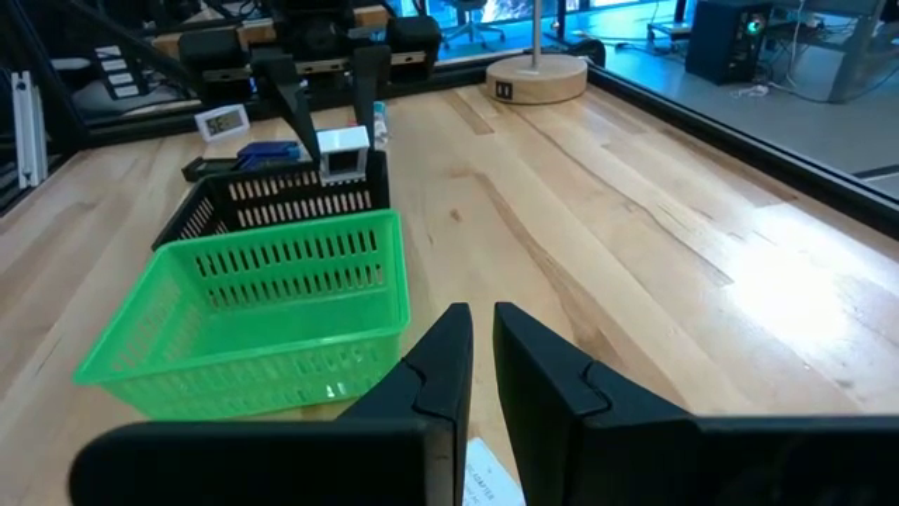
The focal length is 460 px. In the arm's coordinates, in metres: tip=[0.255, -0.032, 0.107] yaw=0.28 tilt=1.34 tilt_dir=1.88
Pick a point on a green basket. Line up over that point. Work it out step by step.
Green basket: pixel (260, 322)
Where the gripper would land: below the picture
Offset right in the picture ≈ -0.150 m
Offset up in the picture ≈ 0.146 m
Picture right, in the arm's axes = (cos(yaw), sin(yaw)) = (cos(0.28), sin(0.28)) = (0.961, 0.276)
Picture up, in the arm's axes = (-sin(yaw), cos(yaw)) = (-0.276, 0.961)
Move = offset right · picture right + offset up · picture up = -0.150 · (0.961, 0.276) + 0.146 · (-0.276, 0.961) = (-0.184, 0.099) m
Target = tip + move = (0.255, -0.032) + (-0.184, 0.099) = (0.071, 0.067) m
Distance to move = √((-0.184)² + 0.099²) = 0.209 m
Lined up already (within 0.02 m)? 0.209 ≥ 0.02, so no
